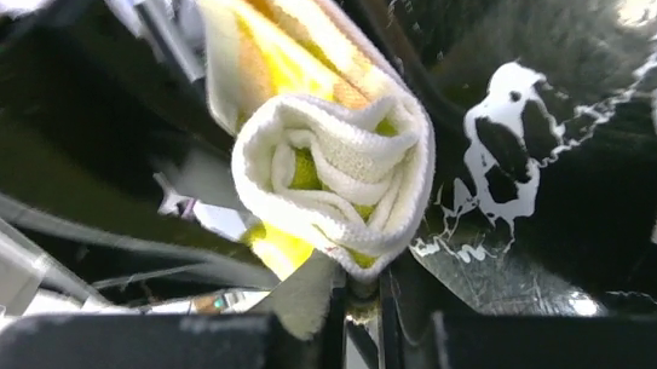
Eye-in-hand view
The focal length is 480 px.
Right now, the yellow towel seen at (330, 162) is 1.7 inches from the gripper tips.
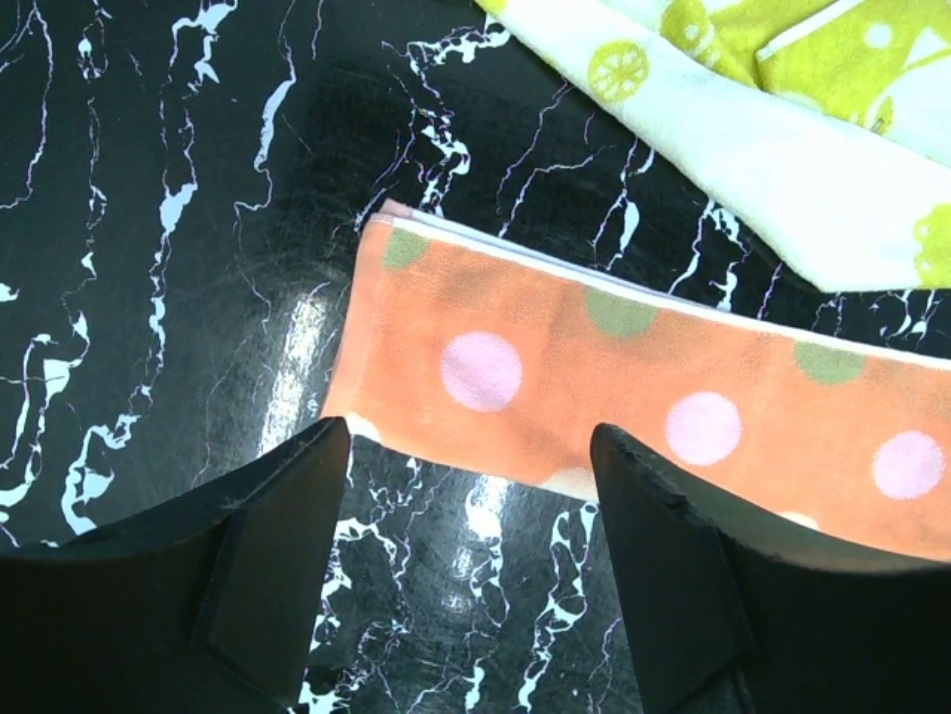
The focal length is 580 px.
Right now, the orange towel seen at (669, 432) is 8.6 inches from the gripper tips.
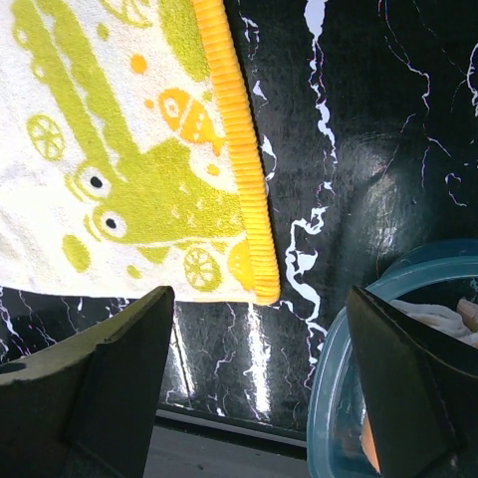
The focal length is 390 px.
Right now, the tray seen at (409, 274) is 2.8 inches from the gripper tips.
